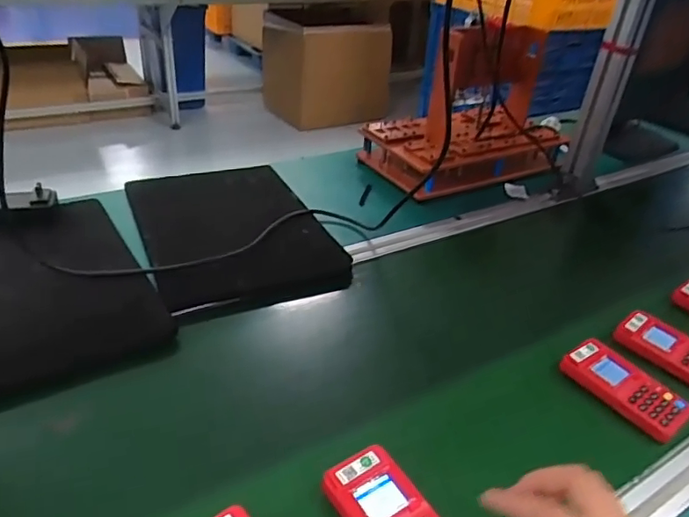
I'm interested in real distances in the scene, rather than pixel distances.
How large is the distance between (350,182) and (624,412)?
1.861ft

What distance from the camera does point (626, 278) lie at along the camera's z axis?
1.01 meters

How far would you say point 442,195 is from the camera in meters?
0.94

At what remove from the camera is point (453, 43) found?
889 mm

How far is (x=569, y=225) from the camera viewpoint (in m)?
1.08

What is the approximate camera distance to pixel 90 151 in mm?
2646

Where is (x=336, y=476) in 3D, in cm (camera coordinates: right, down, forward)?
(-0.7, 18.0, 45.5)

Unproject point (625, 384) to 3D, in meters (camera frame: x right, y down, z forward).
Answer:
(0.297, 0.134, 0.586)

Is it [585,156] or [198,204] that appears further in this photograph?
[585,156]

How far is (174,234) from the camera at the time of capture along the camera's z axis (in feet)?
2.67

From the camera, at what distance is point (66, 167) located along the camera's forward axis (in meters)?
2.50

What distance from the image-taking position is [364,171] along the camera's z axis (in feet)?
3.33

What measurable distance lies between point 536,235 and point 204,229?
0.66 m

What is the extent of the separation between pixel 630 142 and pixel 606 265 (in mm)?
511

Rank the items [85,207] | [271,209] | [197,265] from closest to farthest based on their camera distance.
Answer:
[197,265] < [85,207] < [271,209]

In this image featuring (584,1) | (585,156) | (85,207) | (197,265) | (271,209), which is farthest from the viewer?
(584,1)

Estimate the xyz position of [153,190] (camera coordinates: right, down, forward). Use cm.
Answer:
(-30.5, -10.9, 88.3)

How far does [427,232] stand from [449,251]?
340 mm

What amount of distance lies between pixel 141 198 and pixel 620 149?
3.863 ft

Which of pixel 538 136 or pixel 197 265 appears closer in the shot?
pixel 197 265

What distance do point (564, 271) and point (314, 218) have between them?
0.57 meters

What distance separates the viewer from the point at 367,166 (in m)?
1.03

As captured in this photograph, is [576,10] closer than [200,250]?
No
